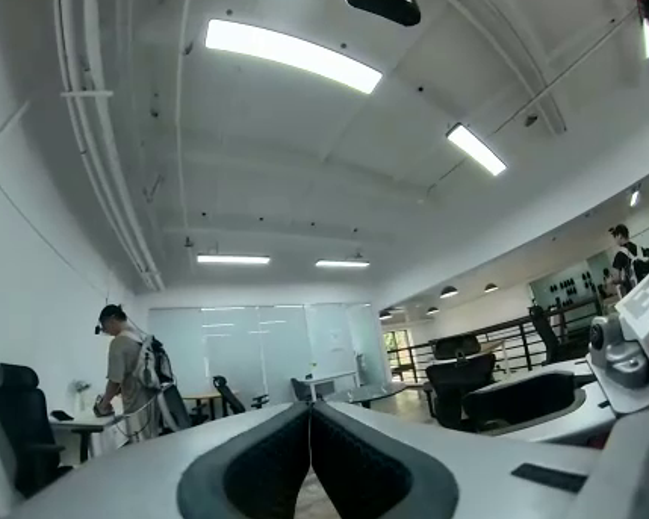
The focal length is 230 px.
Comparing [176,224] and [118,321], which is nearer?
[118,321]

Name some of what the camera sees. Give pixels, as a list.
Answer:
- ceiling lights [291, 53]

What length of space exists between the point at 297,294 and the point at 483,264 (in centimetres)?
382.9

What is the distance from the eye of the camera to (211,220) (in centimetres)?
382.6

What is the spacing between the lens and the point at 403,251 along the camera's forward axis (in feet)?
17.773

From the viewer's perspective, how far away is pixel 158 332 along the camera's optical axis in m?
3.419

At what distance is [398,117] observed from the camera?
108.08 inches

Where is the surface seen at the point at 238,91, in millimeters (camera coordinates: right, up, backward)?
(-888, 1860, -2147)

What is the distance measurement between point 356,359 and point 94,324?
5.045 metres

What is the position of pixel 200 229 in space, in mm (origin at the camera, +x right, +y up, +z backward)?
(-2139, 573, -3664)

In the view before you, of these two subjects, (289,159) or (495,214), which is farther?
(495,214)

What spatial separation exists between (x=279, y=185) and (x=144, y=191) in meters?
1.950

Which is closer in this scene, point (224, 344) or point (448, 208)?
point (224, 344)

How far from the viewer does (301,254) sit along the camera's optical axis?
5619 mm

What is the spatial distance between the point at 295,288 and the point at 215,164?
125.75 inches

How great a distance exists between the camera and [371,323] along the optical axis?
580.8 centimetres

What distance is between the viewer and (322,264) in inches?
172.64

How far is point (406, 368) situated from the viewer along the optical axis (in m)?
5.024
